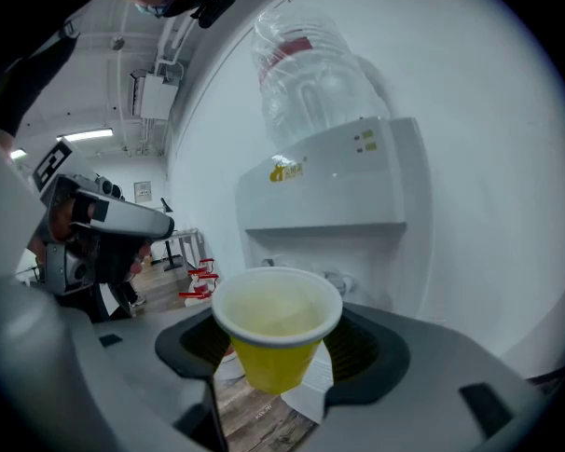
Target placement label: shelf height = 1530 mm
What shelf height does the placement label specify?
The label specifies a shelf height of 1530 mm.
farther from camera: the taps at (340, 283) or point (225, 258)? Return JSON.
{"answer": "point (225, 258)"}
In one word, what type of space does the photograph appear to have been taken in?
Indoors
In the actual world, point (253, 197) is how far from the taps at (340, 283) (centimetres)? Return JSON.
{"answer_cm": 18.3}
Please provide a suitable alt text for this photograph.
A robotic gripper holds a small yellow cup in front of a white water dispenser.
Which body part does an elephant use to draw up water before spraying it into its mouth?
Its trunk
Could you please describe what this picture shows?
The picture shows a wide-angle view of a gripper holding a yellow cup with a pale rim near a water dispenser topped with a large clear bottle, with another handheld device visible on the left.
